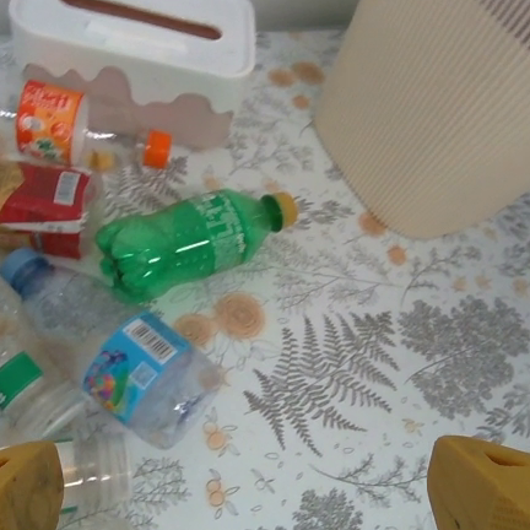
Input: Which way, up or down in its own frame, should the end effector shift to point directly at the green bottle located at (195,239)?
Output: For pointing at the green bottle located at (195,239), the required vertical shift in the gripper's own frame is down.
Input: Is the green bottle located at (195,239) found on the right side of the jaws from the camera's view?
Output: No
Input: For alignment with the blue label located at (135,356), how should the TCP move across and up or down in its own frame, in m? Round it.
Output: In the gripper's frame, pointing the fingers straight at the blue label located at (135,356) calls for a shift of 0.06 m to the left and 0.08 m down.
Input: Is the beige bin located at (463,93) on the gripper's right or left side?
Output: Right, judging by the image.
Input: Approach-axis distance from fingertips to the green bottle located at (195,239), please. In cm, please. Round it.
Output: 25 cm in the pointing direction.
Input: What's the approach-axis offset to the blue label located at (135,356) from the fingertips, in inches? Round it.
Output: The blue label located at (135,356) is 6 in ahead.
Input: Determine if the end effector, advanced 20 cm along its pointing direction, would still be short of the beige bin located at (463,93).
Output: Yes
